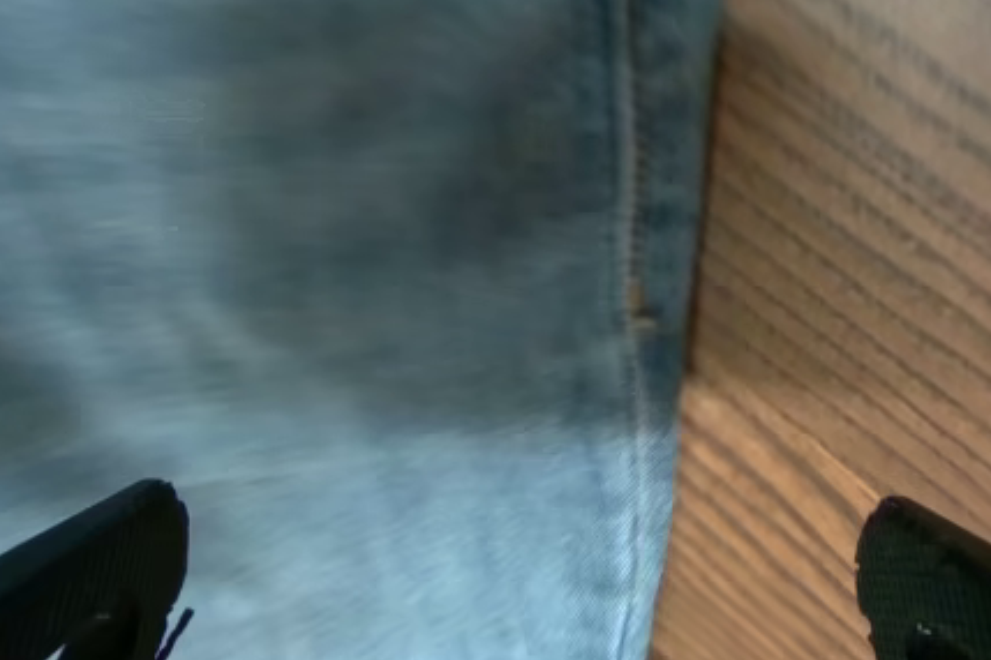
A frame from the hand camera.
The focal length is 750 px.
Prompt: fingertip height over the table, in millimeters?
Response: 59

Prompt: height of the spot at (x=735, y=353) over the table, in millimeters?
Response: 0

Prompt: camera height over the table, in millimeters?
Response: 125

